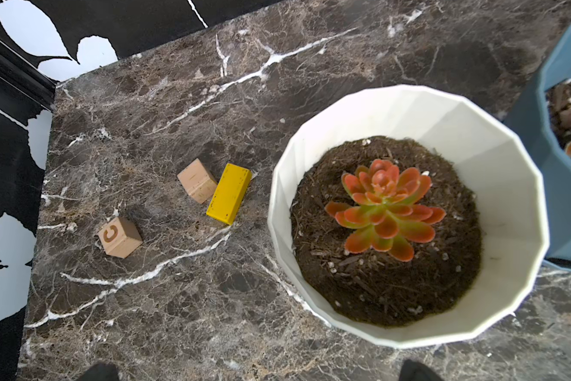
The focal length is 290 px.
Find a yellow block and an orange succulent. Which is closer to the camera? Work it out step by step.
Yellow block: pixel (228, 195), depth: about 31.1 cm
Orange succulent: pixel (389, 221), depth: about 17.1 cm
Depths: 17.1 < 31.1
Closer to the camera: orange succulent
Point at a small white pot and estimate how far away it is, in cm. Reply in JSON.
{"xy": [438, 118], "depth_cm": 17.9}
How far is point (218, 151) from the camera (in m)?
0.347
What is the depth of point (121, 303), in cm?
32.6
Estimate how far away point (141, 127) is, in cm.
39.1
